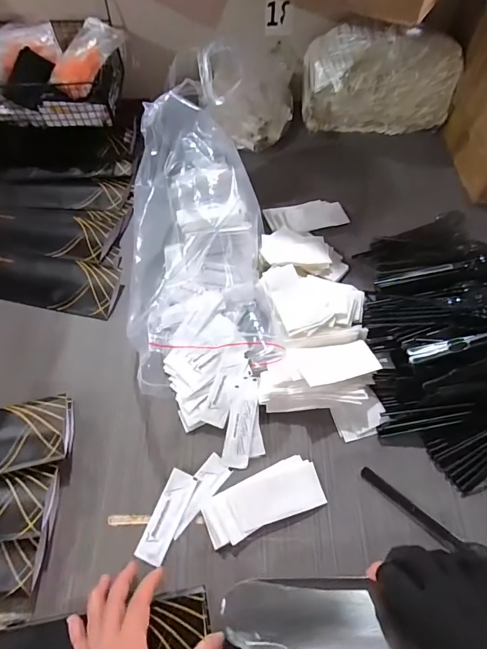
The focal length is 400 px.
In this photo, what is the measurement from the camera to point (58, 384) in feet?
1.680

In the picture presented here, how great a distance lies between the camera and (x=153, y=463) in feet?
1.515

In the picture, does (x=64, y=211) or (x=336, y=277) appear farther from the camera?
(x=64, y=211)

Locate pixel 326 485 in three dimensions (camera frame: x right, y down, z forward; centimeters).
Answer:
(9.2, 18.0, 44.8)

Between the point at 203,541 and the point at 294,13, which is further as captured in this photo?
the point at 294,13

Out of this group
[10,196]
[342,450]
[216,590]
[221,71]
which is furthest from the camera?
[221,71]

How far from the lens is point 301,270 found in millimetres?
581

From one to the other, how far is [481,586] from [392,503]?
0.124m

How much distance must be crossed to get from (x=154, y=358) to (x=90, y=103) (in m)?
0.442

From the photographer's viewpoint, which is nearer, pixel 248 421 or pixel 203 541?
pixel 203 541

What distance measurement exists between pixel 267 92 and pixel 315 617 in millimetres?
784

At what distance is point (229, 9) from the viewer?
67.6cm

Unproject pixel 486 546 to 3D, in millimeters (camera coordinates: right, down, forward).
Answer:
(247, 226, 408)

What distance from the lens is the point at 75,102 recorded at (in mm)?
646

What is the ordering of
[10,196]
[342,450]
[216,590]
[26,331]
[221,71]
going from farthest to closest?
[221,71]
[10,196]
[26,331]
[342,450]
[216,590]

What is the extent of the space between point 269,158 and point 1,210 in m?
0.455

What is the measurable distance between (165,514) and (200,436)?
0.296 ft

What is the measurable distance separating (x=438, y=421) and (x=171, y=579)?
0.334 metres

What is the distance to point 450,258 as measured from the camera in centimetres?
56.0

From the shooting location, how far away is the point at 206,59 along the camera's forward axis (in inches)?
21.78

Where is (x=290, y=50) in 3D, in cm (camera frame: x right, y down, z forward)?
(8.6, -49.7, 72.8)

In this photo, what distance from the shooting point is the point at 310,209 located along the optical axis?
25.50 inches

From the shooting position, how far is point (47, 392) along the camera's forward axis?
50.6 centimetres
